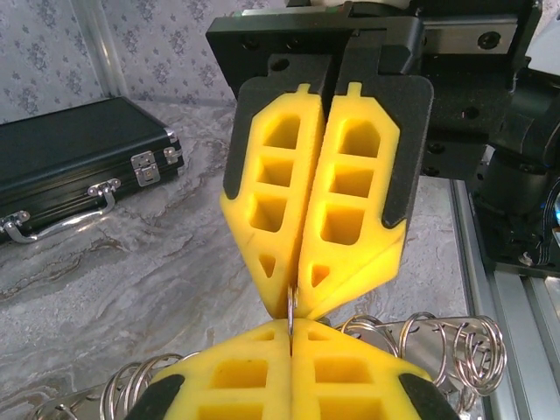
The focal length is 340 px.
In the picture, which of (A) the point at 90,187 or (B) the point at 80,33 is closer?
(A) the point at 90,187

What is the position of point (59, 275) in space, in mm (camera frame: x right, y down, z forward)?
(-218, 63, 329)

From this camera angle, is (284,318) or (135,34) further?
(135,34)

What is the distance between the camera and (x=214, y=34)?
11.6 centimetres

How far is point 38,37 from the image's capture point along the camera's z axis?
2.091 feet

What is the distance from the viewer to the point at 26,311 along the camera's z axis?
296 mm

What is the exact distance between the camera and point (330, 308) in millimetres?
94

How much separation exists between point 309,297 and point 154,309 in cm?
24.5

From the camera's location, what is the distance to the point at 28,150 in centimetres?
39.4

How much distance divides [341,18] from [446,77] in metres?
0.043

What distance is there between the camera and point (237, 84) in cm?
13.2

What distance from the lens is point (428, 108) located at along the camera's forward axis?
3.43 inches

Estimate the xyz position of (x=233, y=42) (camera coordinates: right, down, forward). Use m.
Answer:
(-0.017, -0.057, 0.116)

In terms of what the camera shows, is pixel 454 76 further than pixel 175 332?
No

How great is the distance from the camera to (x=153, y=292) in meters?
0.309

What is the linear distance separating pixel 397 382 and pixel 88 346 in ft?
0.924

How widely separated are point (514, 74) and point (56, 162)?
1.361 feet
